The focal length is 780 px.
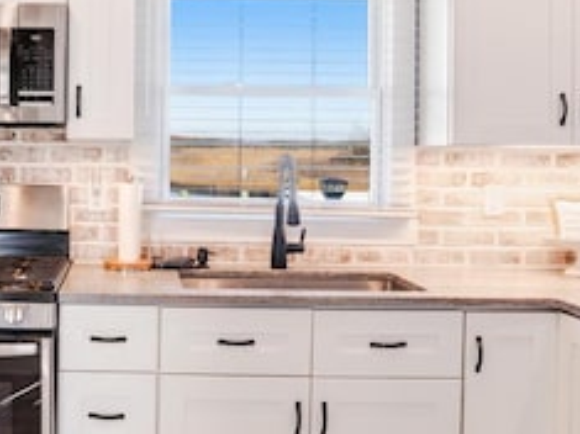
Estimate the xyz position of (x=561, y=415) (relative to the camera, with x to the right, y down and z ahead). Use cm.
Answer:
(81, 61, 280)

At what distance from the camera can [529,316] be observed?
2796mm

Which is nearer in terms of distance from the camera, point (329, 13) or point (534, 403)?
point (534, 403)

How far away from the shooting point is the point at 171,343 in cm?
255

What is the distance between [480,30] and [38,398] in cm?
203

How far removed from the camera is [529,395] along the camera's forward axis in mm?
2799

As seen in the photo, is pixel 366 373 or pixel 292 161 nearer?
pixel 366 373

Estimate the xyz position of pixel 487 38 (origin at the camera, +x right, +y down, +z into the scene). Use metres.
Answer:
(0.68, -0.66, 3.05)

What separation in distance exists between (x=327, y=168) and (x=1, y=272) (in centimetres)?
144

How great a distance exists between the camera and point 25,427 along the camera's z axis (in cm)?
242

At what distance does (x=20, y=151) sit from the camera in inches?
118

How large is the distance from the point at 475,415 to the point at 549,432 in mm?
235

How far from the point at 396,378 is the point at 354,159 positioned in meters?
1.03

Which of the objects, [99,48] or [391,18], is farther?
[391,18]

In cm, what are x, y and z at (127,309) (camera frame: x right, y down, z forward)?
(-53, 30, 251)

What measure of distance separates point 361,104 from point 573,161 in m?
0.84

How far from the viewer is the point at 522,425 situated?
9.19 ft

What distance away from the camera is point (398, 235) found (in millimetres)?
3369

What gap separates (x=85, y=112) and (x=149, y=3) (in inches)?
23.4

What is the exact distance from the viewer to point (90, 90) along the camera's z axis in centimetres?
280

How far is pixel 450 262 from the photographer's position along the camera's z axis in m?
3.42
